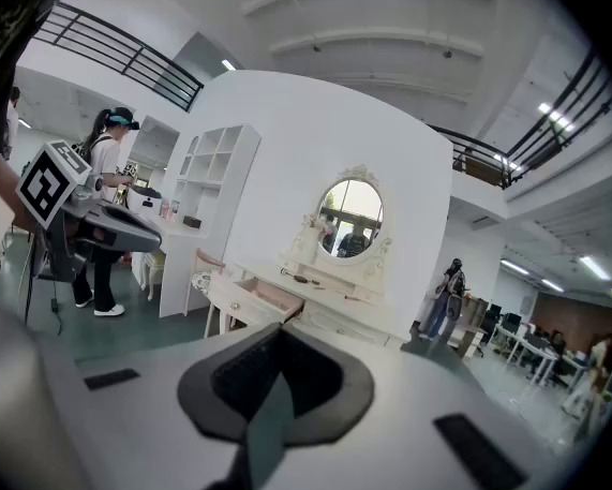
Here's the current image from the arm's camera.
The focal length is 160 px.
The z-distance from the camera to the surface at (228, 203) is 139 centimetres.
The z-distance from the camera to the surface at (222, 115) is 173 centimetres.
The z-distance from the camera to the surface at (321, 327) is 71 centimetres.
The z-distance from the camera to the surface at (153, 142) is 240 centimetres.
The z-distance from the camera to the surface at (151, 320) is 90 centimetres.
